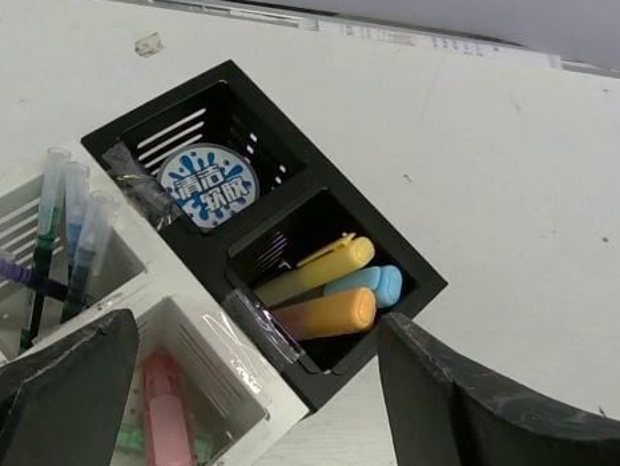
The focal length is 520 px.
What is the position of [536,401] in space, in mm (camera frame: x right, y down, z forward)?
(36, 27, 85)

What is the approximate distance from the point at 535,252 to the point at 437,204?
3.98 inches

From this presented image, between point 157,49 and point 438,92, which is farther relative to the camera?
point 438,92

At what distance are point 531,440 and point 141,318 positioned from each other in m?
0.213

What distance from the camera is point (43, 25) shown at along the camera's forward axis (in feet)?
1.510

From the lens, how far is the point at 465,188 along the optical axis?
1.656 ft

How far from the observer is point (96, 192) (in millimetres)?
250

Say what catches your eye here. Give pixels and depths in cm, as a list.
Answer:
- round tub (206,185): 32.1 cm
- blue highlighter (375,284): 28.1 cm
- pink highlighter (166,414): 27.8 cm
- organiser (297,364): 24.9 cm
- pens (45,237): 26.6 cm
- orange highlighter (323,317): 28.0 cm

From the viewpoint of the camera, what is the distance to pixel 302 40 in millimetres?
537

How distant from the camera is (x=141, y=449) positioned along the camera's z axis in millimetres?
311

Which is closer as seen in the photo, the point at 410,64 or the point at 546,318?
the point at 546,318

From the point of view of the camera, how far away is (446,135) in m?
0.530

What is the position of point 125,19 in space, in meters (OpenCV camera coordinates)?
(-0.173, -0.200, 0.488)

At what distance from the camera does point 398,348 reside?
124mm

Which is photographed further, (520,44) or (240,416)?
(520,44)

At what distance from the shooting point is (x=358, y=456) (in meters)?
0.365

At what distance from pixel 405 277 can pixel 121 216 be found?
0.155m

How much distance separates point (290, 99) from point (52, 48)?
216mm
